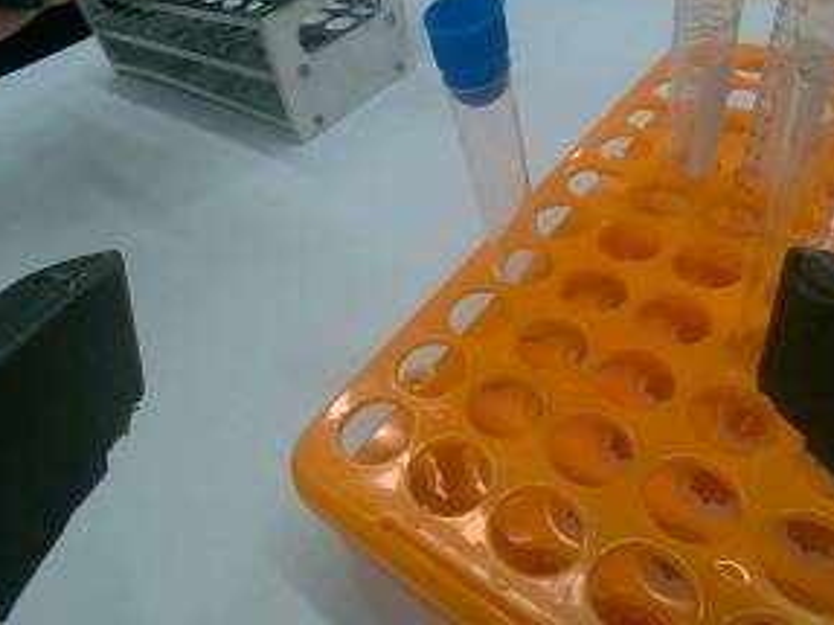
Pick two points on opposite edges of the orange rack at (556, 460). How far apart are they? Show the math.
Actual size ≈ 10.9 cm
Edge pixels: (309, 505), (750, 357)
Size in the image = √((750 - 309)² + (505 - 357)²) = 465 px
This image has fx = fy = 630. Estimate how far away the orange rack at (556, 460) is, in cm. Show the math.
Depth = focal length · actual size / size in the image = 630 · 10.9 / 465 = 14.8 cm
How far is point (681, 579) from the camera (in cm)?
12.0
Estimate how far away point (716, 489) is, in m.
0.132
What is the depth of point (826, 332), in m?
0.075
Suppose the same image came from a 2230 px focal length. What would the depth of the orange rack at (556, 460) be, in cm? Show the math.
Depth = focal length · actual size / size in the image = 2230 · 10.9 / 465 = 52.3 cm
